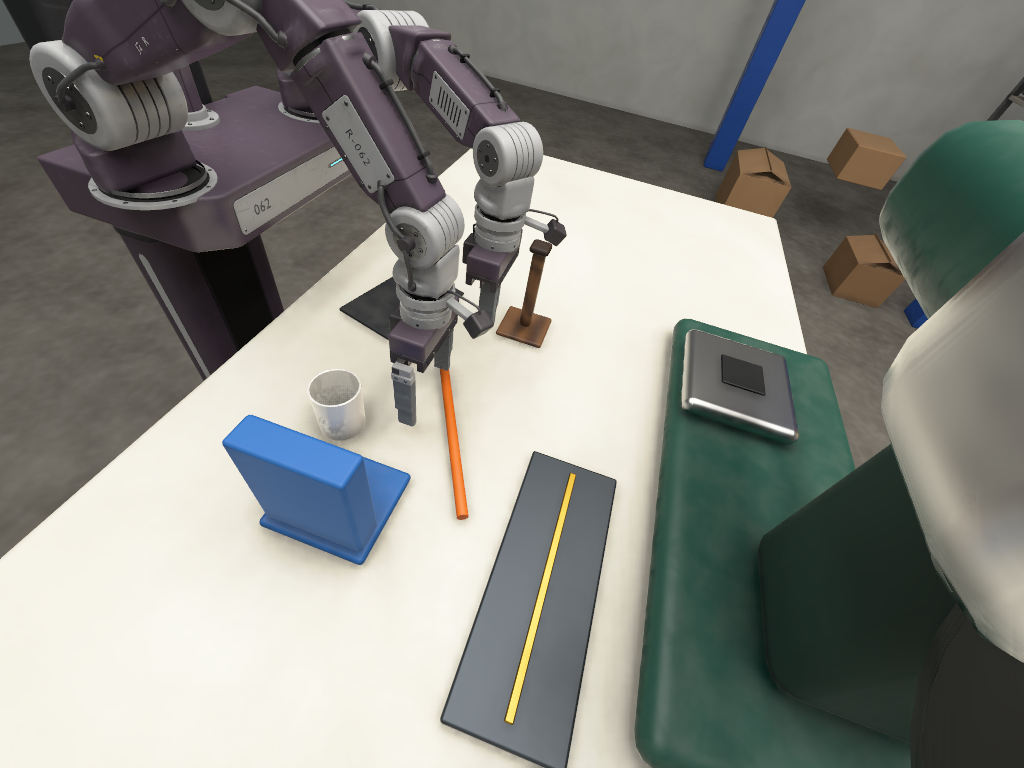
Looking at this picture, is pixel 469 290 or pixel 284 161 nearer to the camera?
pixel 284 161

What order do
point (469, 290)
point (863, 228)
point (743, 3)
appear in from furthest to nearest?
point (743, 3) → point (863, 228) → point (469, 290)

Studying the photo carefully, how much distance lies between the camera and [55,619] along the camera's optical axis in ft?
1.465

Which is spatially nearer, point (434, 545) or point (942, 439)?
point (942, 439)

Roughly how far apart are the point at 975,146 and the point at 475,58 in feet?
18.781

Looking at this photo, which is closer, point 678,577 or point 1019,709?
point 1019,709

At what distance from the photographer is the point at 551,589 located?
522mm

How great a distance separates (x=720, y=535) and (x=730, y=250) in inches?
35.40

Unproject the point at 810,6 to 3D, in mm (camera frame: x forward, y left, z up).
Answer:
(3849, -2628, 3324)

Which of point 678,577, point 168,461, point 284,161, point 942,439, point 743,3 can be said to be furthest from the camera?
point 743,3

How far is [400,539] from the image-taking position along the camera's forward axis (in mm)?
548

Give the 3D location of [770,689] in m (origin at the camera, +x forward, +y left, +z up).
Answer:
(0.450, -0.266, -0.314)

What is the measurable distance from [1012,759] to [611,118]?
17.522 feet

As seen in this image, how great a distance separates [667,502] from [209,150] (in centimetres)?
85.9

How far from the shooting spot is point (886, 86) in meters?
4.047

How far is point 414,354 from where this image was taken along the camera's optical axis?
0.531 metres

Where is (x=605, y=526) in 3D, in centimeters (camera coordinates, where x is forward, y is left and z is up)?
(58.6, -12.5, -19.1)

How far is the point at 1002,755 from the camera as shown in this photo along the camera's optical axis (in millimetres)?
200

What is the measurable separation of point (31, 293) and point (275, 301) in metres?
1.593

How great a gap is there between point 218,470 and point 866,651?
71.1 cm

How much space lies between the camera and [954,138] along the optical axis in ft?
1.398

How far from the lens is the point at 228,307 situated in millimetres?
996

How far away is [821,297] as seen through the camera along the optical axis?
273.9 cm
